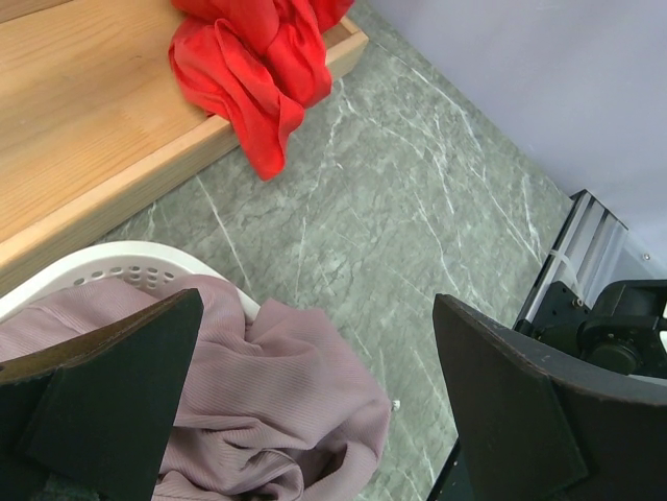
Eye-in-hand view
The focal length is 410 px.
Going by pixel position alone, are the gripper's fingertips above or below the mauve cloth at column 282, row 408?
Above.

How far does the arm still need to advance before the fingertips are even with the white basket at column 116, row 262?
About 8.7 centimetres.

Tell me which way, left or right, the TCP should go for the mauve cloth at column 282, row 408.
Left.

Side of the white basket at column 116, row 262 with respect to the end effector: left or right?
Left.

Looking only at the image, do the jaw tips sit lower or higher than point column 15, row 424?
Higher.

